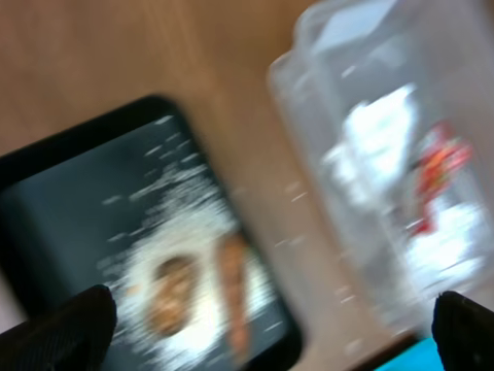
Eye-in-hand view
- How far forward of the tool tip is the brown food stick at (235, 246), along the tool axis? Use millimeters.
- about 195 mm
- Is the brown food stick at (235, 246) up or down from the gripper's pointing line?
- down
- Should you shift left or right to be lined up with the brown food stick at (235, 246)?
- left
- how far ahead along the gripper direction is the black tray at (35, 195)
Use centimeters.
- about 18.6 cm
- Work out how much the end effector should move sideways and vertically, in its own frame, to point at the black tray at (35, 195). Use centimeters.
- 21.0 cm to the left; 6.3 cm down
